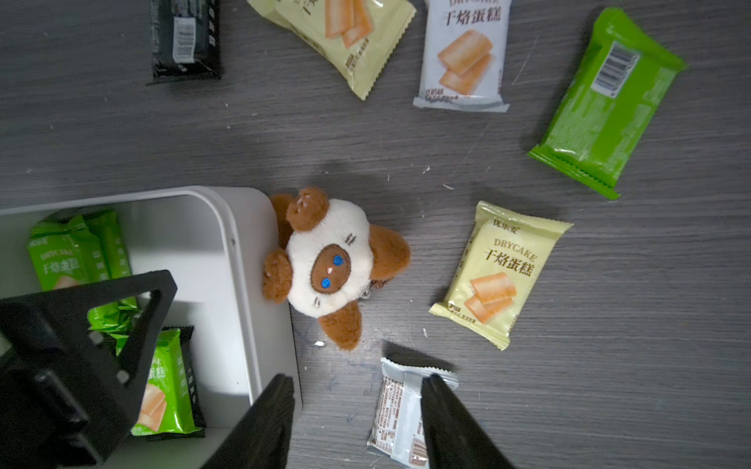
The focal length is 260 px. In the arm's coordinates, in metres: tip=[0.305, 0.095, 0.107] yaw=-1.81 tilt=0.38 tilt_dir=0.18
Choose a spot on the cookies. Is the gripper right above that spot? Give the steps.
Cookies: at (500, 276)
Where the gripper would land: (388, 293)
Error right in the picture ≈ 0.070 m
Error up in the picture ≈ 0.019 m
Picture right, in the arm's axes = (cos(yaw), sin(yaw)) = (cos(-1.81), sin(-1.81)) = (-0.237, -0.972)
Picture up, in the arm's axes = (-sin(yaw), cos(yaw)) = (0.972, -0.237)
Move = error right * picture right + error up * picture up = 0.070 * (-0.237, -0.972) + 0.019 * (0.972, -0.237) = (0.002, -0.073) m
New position = tip + move = (0.305, 0.095) + (0.002, -0.073) = (0.307, 0.022) m
Distance to move = sqrt(0.002^2 + (-0.073)^2) = 0.073 m
Lined up (within 0.02 m)? 0.073 >= 0.02, so no
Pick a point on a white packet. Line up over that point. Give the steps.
White packet: at (399, 409)
Where the gripper would land: (388, 293)
Error right in the picture ≈ 0.010 m
Error up in the picture ≈ -0.074 m
Picture right, in the arm's axes = (cos(yaw), sin(yaw)) = (cos(-1.81), sin(-1.81)) = (-0.237, -0.972)
Picture up, in the arm's axes = (-sin(yaw), cos(yaw)) = (0.972, -0.237)
Move = error right * picture right + error up * picture up = 0.010 * (-0.237, -0.972) + (-0.074) * (0.972, -0.237) = (-0.074, 0.008) m
New position = tip + move = (0.305, 0.095) + (-0.074, 0.008) = (0.231, 0.103) m
Distance to move = sqrt((-0.074)^2 + 0.008^2) = 0.074 m
Already lined up (within 0.02 m)? 0.074 >= 0.02, so no
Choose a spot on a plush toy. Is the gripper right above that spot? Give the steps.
Plush toy: at (329, 260)
Where the gripper would land: (388, 293)
Error right in the picture ≈ -0.033 m
Error up in the picture ≈ 0.030 m
Picture right, in the arm's axes = (cos(yaw), sin(yaw)) = (cos(-1.81), sin(-1.81)) = (-0.237, -0.972)
Picture up, in the arm's axes = (-sin(yaw), cos(yaw)) = (0.972, -0.237)
Move = error right * picture right + error up * picture up = -0.033 * (-0.237, -0.972) + 0.030 * (0.972, -0.237) = (0.037, 0.025) m
New position = tip + move = (0.305, 0.095) + (0.037, 0.025) = (0.342, 0.120) m
Distance to move = sqrt(0.037^2 + 0.025^2) = 0.045 m
Lined up (within 0.02 m)? 0.045 >= 0.02, so no
